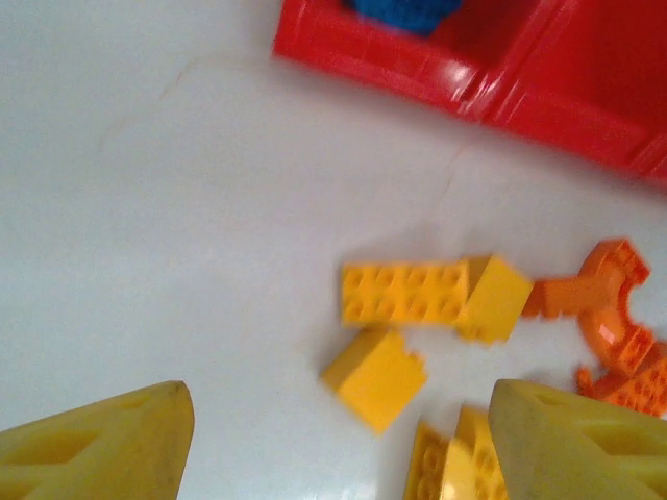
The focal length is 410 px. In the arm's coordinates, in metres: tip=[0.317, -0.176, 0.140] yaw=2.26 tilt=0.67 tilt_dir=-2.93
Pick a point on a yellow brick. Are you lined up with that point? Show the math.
Yellow brick: pixel (376, 377)
Spot straight below the gripper: (259, 349)
Gap right in the image ≈ 0.051 m
Gap up in the image ≈ -0.012 m
Image right, in the arm's axes = (cos(yaw), sin(yaw)) = (cos(2.26), sin(2.26)) = (-0.636, 0.772)
Image up, in the arm's axes = (-sin(yaw), cos(yaw)) = (-0.772, -0.636)
Move = gap right * image right + gap up * image up = 0.051 * (-0.636, 0.772) + (-0.012) * (-0.772, -0.636) = (-0.023, 0.047) m
Target = tip + move = (0.317, -0.176) + (-0.023, 0.047) = (0.294, -0.129) m
Length of the move = sqrt((-0.023)^2 + 0.047^2) = 0.052 m
Lined up (within 0.02 m)? 0.052 >= 0.02, so no
